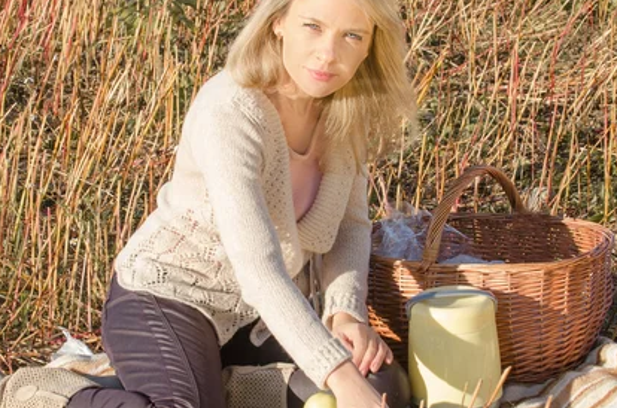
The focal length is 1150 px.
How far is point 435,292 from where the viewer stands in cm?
254

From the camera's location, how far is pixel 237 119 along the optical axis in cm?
236

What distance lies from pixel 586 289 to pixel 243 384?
2.73ft

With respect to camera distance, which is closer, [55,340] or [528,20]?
[55,340]

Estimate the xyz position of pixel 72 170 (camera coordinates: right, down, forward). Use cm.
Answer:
(-67, -10, 324)

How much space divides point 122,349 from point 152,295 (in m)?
0.13

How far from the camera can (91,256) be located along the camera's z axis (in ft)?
9.92

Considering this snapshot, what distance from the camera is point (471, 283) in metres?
2.65

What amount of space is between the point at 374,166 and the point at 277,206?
3.20 ft

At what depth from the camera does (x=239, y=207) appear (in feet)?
7.40

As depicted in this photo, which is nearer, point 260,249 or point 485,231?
point 260,249

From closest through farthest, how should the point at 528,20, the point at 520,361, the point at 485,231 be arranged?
the point at 520,361
the point at 485,231
the point at 528,20

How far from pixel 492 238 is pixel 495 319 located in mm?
566

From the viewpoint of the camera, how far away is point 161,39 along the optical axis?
13.3 feet

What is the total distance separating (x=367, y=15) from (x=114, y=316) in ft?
2.85

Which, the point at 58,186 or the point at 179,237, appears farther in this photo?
the point at 58,186

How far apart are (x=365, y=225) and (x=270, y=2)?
60 centimetres

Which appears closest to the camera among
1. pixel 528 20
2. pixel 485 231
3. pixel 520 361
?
pixel 520 361

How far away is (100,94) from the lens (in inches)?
129

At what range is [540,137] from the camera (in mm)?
3756

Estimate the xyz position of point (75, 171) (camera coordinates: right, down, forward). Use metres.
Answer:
(-0.64, -0.09, 3.15)

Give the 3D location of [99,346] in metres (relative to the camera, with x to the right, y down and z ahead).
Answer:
(-0.54, 0.37, 2.95)

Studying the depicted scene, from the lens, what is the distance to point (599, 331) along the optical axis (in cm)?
296
